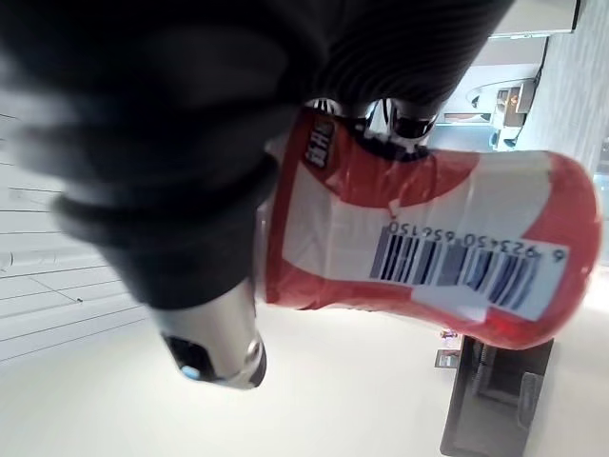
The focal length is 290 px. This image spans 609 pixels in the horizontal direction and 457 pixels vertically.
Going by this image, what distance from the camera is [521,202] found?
0.235 feet

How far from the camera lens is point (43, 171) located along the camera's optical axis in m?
0.053

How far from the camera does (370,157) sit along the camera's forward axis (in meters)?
0.079

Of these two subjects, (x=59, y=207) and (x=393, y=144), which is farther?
(x=393, y=144)

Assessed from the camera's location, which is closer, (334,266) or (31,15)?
(31,15)

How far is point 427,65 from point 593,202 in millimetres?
52

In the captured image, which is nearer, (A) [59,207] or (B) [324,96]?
(A) [59,207]

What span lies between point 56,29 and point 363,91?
6.9cm

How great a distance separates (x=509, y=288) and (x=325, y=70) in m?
0.072

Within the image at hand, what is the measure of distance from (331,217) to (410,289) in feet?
0.095

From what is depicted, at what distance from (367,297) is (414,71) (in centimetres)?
6.1

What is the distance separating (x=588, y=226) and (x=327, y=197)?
6.2 cm

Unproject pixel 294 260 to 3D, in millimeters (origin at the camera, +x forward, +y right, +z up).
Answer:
(77, -1, -6)

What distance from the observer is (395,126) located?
0.114m

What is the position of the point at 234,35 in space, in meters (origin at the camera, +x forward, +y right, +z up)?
(0.046, -0.010, 0.033)

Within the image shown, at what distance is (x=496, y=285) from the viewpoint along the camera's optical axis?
0.074 metres

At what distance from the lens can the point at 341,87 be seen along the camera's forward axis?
79 millimetres

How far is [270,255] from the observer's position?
78mm

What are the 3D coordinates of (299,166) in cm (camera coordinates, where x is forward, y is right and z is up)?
(7.5, 0.1, 1.9)

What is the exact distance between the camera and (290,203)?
7.6 centimetres

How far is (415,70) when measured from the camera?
0.075 meters
